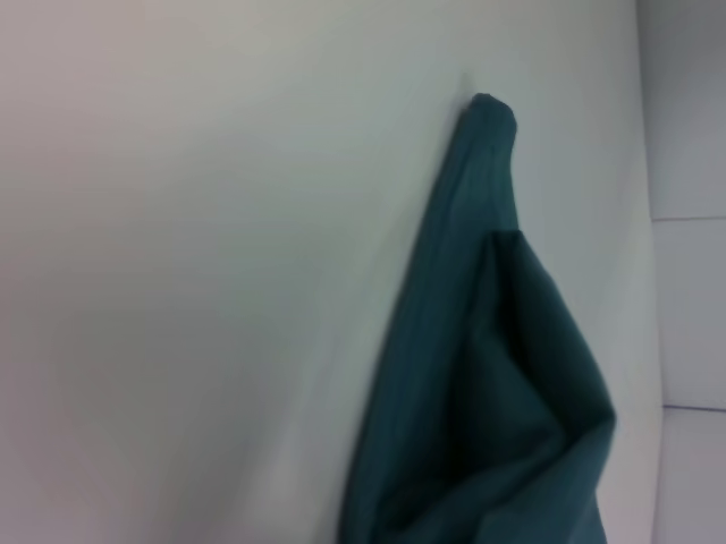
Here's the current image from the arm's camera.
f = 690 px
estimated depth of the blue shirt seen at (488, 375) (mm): 243
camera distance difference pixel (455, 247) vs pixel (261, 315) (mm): 96
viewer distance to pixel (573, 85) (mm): 476
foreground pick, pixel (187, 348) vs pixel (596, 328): pixel (187, 348)
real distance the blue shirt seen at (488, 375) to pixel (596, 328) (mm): 348
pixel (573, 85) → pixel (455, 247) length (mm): 283
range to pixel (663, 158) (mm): 923
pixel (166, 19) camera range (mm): 125
